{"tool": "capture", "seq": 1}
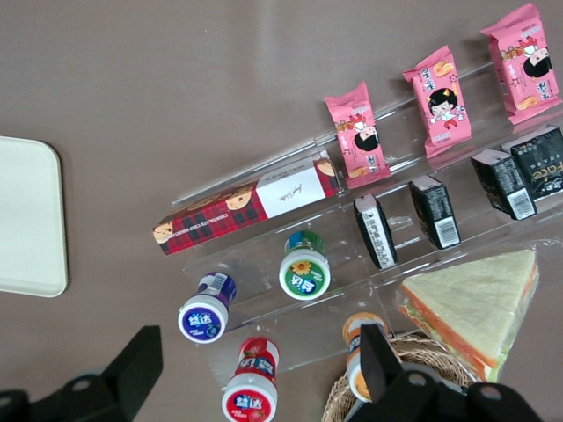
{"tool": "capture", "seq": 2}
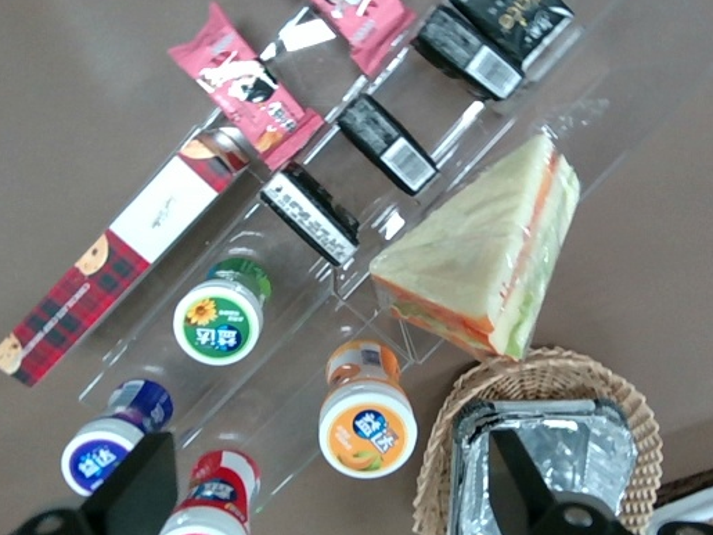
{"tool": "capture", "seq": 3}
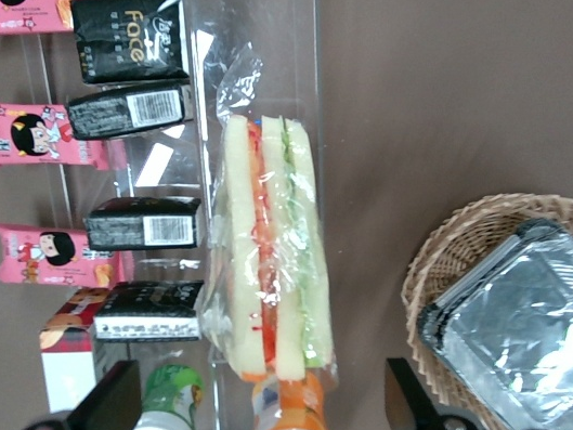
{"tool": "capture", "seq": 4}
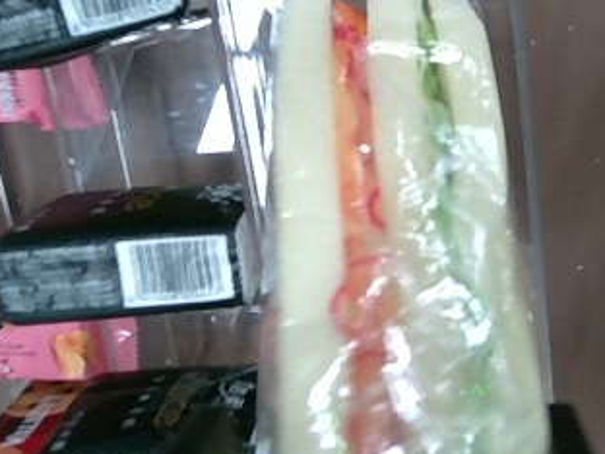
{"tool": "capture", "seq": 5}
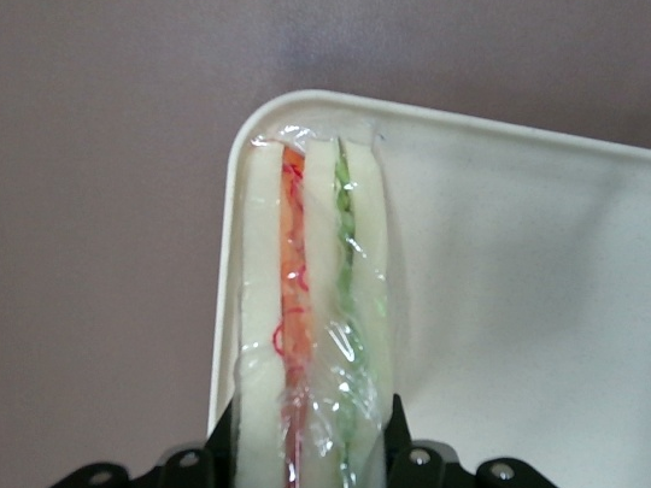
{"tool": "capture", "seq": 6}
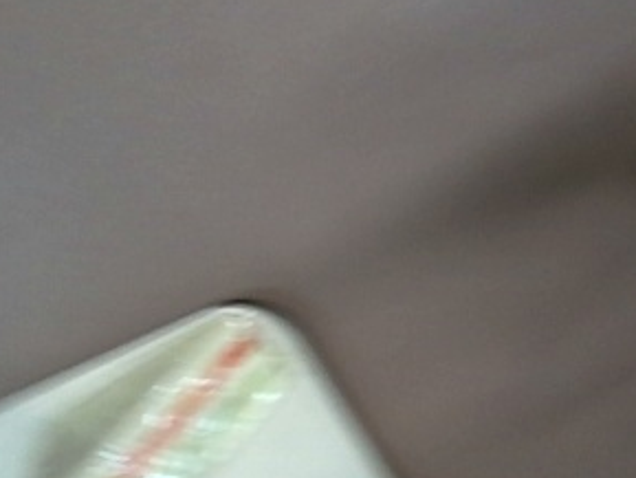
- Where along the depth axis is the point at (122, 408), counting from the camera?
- About 19.5 inches.
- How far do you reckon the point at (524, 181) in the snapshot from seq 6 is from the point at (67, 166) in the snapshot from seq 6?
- About 9.1 inches.
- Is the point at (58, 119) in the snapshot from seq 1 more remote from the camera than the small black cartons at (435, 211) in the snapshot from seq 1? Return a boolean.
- True
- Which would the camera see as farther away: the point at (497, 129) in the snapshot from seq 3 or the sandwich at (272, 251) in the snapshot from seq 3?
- The point at (497, 129) in the snapshot from seq 3.
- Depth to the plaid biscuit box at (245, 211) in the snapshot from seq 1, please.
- About 16.0 inches.
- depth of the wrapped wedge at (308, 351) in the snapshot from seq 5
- About 5.0 inches.
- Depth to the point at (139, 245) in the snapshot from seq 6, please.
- About 18.1 inches.
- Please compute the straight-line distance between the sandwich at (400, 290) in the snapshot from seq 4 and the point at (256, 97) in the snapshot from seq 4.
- About 3.2 inches.
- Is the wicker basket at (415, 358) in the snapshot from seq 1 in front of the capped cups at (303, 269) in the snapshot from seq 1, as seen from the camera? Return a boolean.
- False
